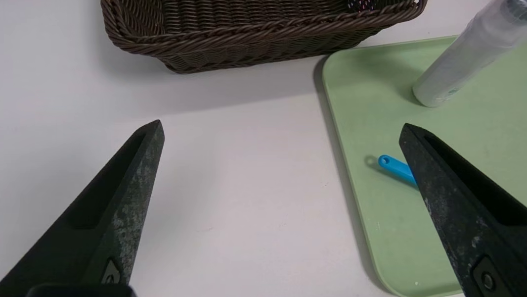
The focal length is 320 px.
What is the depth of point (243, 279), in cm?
29.5
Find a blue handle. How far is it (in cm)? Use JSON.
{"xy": [389, 163], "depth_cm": 31.5}
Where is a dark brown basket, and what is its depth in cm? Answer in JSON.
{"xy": [207, 15], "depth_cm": 39.4}
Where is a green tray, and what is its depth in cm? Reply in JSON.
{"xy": [504, 123], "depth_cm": 35.4}
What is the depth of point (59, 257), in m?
0.066
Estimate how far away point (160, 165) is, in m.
0.335
